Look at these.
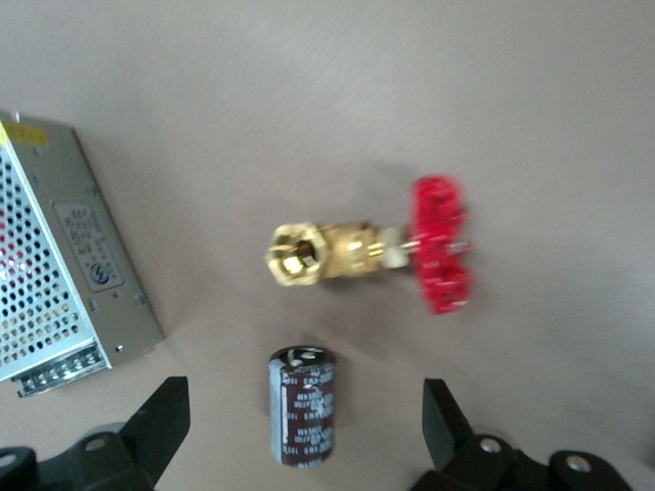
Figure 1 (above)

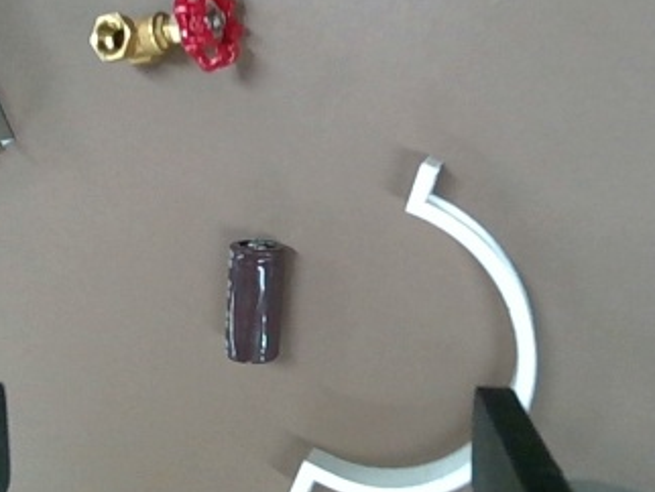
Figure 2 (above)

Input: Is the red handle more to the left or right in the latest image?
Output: left
